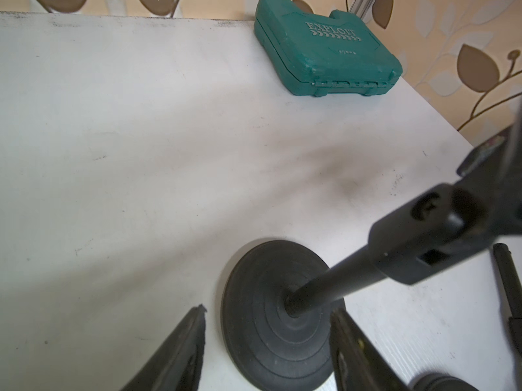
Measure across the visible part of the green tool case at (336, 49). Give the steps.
Actual size: about 24.9 cm
Endpoints: (262, 45), (391, 53)
Size in the image = sqrt((391 - 262)^2 + (53 - 45)^2) = 129 px
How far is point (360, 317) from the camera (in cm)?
21.3
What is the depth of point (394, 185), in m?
0.32
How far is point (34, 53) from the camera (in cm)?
24.5
